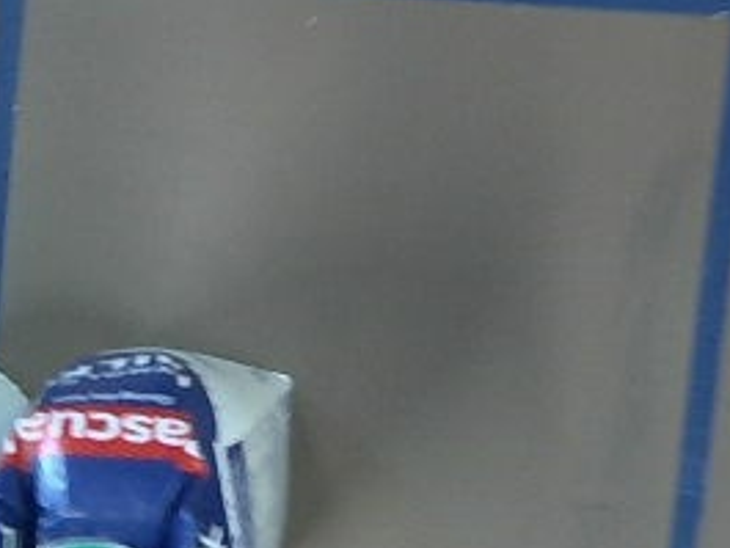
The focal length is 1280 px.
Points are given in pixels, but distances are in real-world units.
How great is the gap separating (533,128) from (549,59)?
23 millimetres

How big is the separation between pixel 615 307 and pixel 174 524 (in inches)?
8.53

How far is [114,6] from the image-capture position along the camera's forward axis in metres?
0.42

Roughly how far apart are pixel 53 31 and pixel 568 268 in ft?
0.62

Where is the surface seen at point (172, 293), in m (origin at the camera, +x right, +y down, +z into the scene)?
(-0.065, 0.007, 0.431)

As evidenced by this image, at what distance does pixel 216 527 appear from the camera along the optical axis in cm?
27.4

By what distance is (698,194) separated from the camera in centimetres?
43.4

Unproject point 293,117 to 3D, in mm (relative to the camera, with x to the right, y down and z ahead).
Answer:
(-24, -53, 427)

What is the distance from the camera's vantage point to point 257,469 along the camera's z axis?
0.37 metres

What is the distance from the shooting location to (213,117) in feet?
1.40

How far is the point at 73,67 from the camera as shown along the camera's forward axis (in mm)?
424

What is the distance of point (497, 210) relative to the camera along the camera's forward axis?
1.418 feet

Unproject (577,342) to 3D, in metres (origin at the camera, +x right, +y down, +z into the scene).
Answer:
(0.070, 0.023, 0.437)

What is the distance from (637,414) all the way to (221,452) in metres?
0.20

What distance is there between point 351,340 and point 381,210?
0.04 metres

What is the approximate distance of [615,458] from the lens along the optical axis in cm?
44.1

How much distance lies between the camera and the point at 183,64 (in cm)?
42.5

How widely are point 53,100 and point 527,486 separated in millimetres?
206
